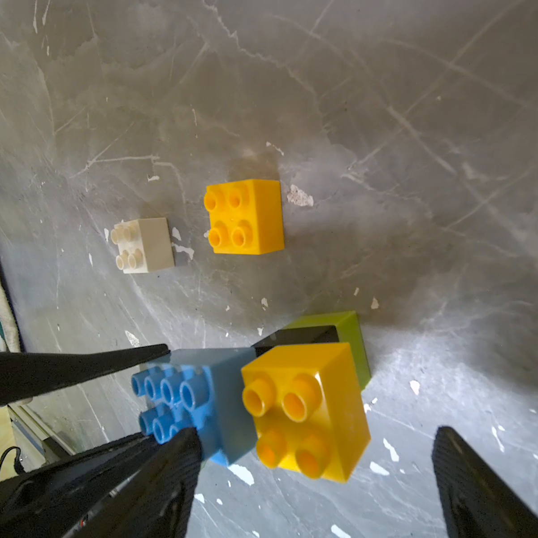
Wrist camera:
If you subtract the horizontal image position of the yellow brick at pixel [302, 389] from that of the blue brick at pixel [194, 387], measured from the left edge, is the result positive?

no

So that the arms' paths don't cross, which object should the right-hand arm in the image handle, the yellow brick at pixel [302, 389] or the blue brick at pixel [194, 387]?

the yellow brick

